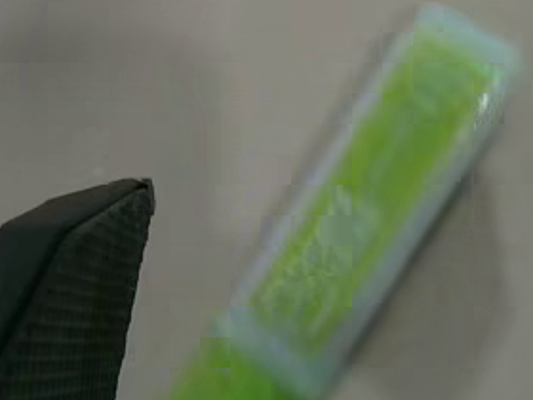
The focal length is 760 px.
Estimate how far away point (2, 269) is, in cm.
6.9
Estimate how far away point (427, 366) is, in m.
0.139
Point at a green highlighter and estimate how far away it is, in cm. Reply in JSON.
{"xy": [335, 256], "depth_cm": 13.9}
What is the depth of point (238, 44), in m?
0.157
